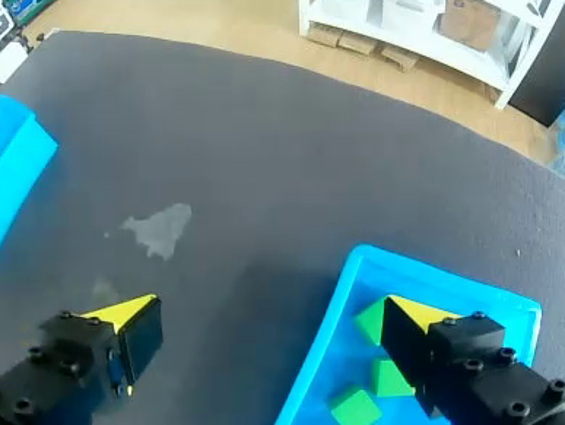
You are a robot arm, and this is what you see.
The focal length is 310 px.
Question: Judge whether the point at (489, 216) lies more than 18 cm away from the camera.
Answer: Yes.

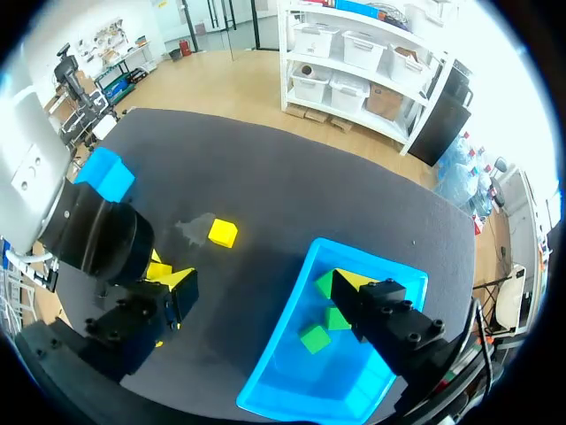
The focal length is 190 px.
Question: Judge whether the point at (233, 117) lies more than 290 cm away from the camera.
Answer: No.

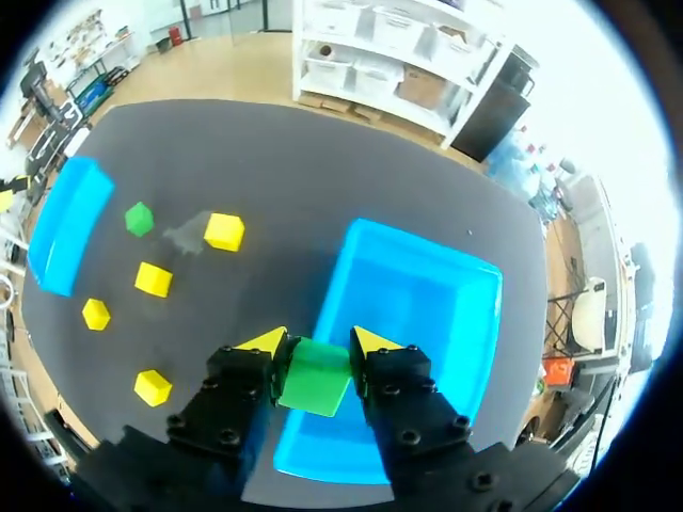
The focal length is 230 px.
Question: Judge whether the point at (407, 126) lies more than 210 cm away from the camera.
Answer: No.

